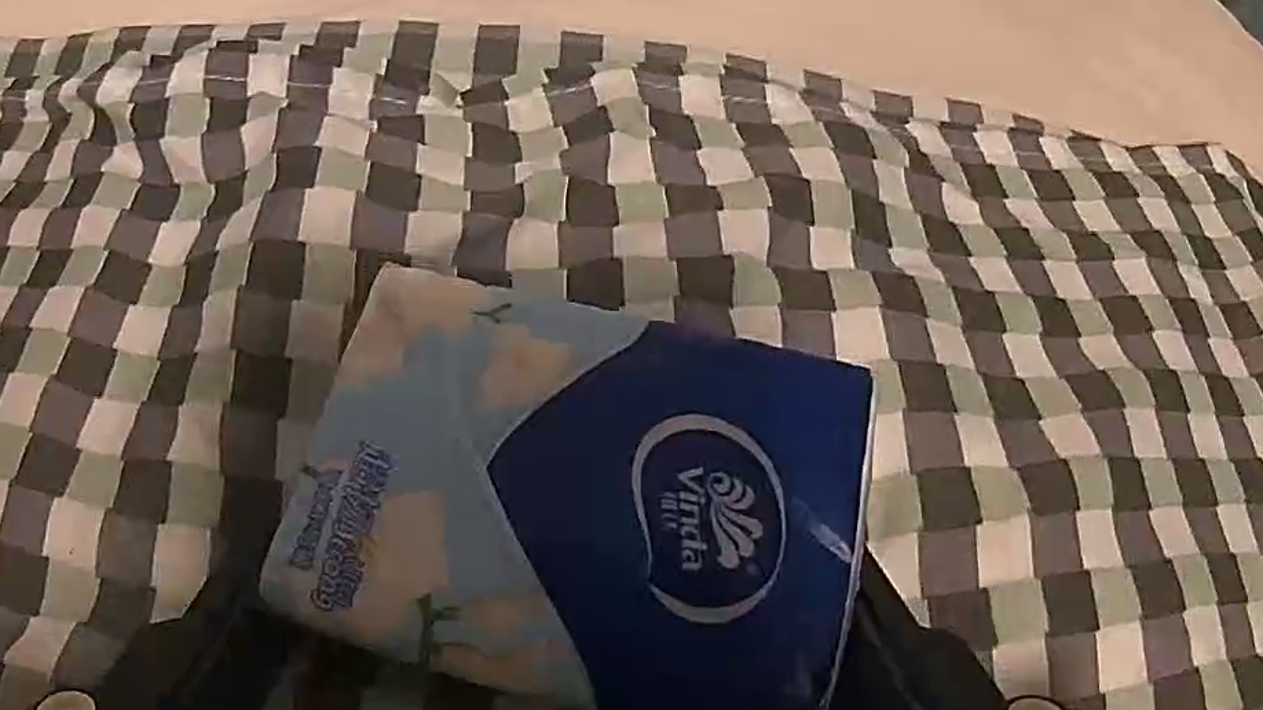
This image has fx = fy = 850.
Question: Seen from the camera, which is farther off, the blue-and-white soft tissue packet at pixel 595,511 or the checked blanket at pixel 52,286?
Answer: the checked blanket

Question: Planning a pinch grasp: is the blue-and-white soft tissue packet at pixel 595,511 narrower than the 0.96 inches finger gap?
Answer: no

